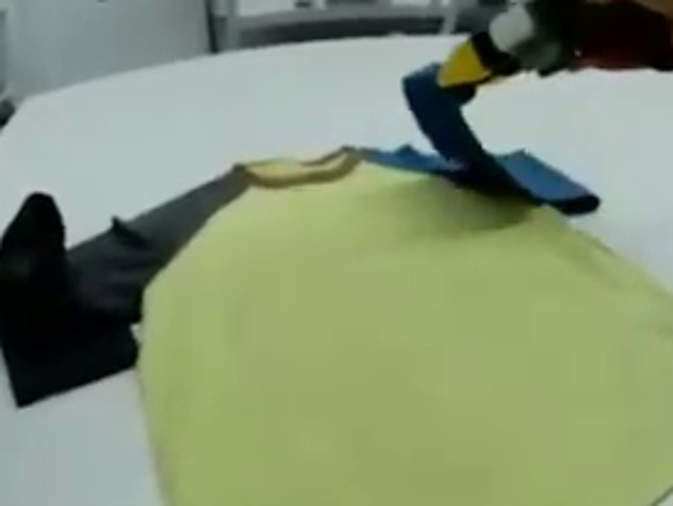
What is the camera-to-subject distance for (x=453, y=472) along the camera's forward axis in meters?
0.222

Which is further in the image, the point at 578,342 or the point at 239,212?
the point at 239,212

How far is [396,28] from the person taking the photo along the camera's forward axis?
8.972ft

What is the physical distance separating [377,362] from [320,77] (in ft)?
2.188

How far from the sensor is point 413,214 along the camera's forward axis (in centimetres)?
42.2

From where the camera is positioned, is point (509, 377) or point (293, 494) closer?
point (293, 494)

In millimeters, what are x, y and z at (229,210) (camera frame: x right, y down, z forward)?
(-91, -37, 439)

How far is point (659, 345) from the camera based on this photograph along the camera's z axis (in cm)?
28.6

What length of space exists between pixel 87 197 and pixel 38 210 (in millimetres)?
203

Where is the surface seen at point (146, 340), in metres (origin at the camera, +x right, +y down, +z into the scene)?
(-0.119, 0.052, 0.306)

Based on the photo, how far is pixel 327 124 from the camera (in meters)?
0.632

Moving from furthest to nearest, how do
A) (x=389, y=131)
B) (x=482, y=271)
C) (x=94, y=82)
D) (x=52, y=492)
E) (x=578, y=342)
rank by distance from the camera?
(x=94, y=82)
(x=389, y=131)
(x=482, y=271)
(x=578, y=342)
(x=52, y=492)

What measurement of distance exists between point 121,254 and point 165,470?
207mm

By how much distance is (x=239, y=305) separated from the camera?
33.0 cm

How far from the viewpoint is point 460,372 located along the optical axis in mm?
276

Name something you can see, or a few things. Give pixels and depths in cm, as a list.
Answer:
- garment (408, 408): 25.6 cm
- dark grey sleeve (62, 295): 30.0 cm
- table (666, 158): 57.1 cm

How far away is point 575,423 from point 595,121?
58.0 centimetres

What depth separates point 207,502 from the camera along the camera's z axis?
0.213 metres
